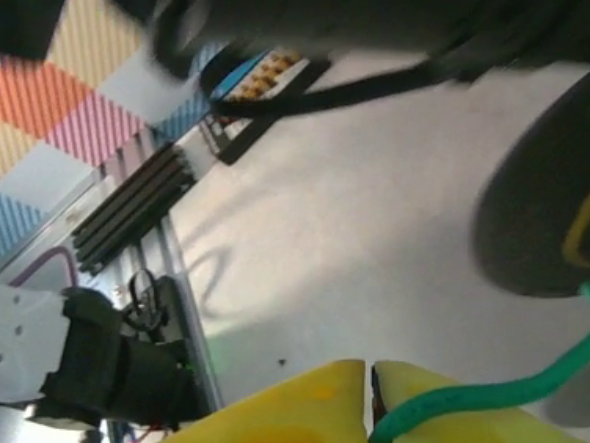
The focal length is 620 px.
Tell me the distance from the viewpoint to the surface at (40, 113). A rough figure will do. 680 millimeters
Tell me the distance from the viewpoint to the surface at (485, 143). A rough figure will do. 441 millimeters
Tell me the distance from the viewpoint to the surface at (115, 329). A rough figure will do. 465 millimeters
